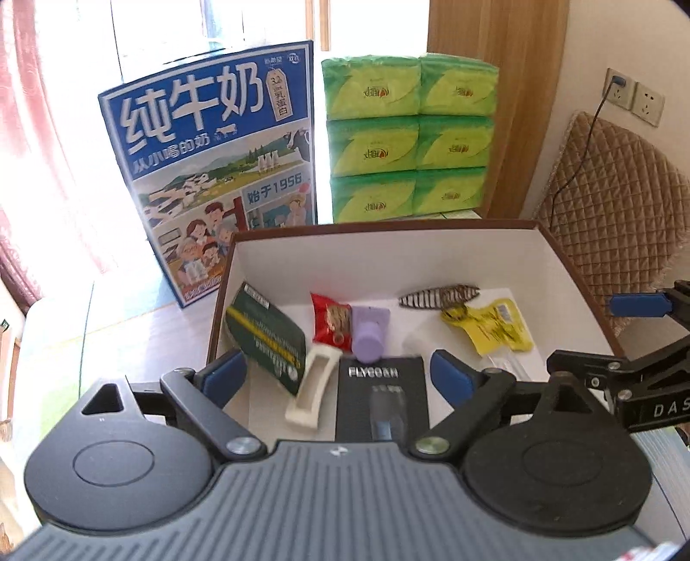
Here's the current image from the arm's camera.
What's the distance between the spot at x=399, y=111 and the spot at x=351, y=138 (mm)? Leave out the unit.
76

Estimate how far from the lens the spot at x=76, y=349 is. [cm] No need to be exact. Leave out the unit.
33

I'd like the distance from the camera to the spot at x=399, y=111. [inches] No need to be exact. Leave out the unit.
15

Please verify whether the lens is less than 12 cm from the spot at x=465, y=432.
Yep

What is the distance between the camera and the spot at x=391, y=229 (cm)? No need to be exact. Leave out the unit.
32

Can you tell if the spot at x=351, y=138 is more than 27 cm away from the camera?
Yep

